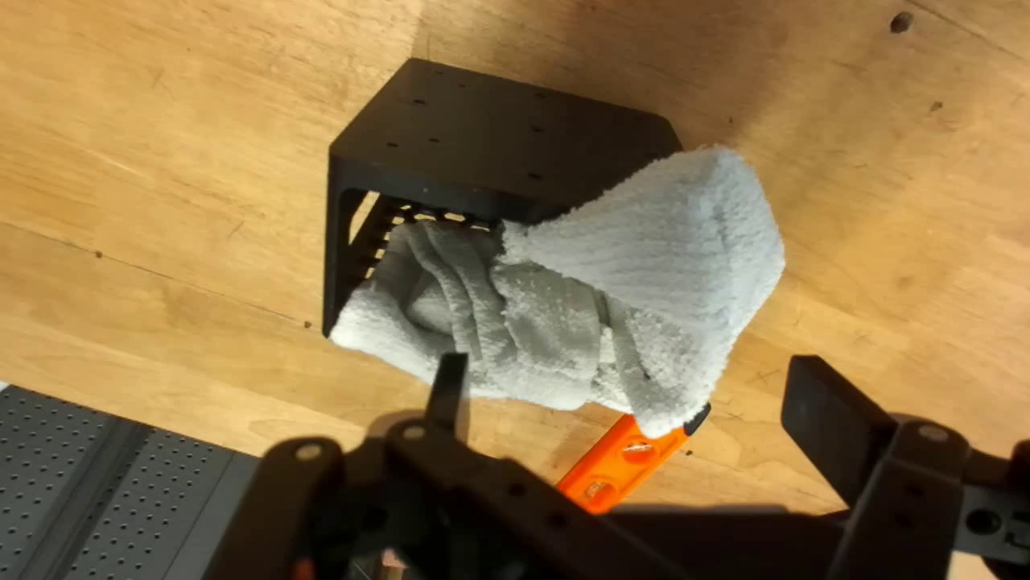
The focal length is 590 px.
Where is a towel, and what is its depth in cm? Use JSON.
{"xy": [555, 314], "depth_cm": 22.0}
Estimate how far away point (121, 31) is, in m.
0.297
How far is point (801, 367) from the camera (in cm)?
15.1
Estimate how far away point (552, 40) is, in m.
0.290
